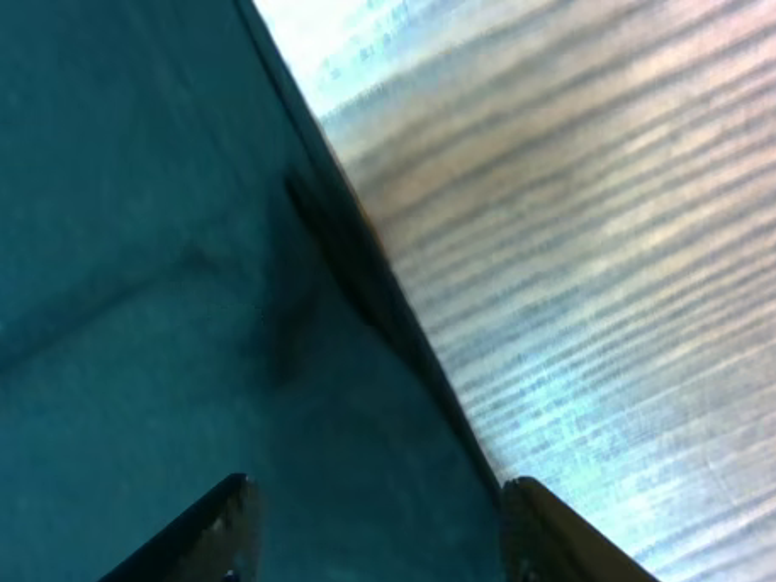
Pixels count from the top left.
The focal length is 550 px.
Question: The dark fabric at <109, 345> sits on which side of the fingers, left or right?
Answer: left

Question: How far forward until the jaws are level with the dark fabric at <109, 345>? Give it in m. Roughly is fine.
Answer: about 0.06 m

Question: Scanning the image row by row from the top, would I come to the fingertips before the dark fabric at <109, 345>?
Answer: no

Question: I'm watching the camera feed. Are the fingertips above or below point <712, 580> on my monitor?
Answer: above

